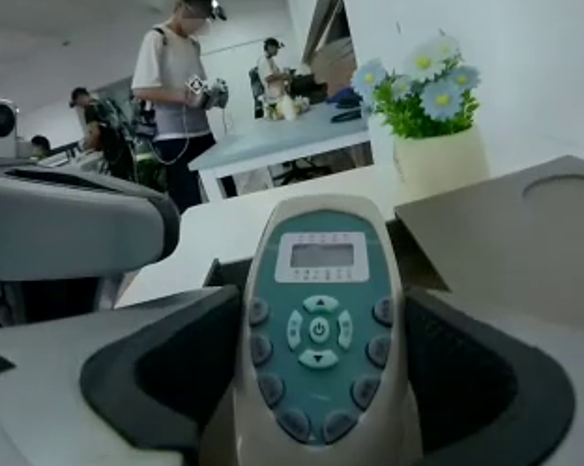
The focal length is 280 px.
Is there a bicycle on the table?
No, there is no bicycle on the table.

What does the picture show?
A gripper holds a beige and teal remote control in front of a white table with potted flowers, while people stand and work in the room behind.

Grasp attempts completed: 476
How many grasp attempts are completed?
476 grasp attempts are completed.

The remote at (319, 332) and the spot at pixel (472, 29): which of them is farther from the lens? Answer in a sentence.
The spot at pixel (472, 29) is more distant.

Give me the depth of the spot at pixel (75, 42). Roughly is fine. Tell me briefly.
406 cm, roughly.

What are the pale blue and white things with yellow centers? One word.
Flowers

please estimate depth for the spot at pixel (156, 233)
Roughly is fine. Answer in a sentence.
The spot at pixel (156, 233) sits about 10 cm away.

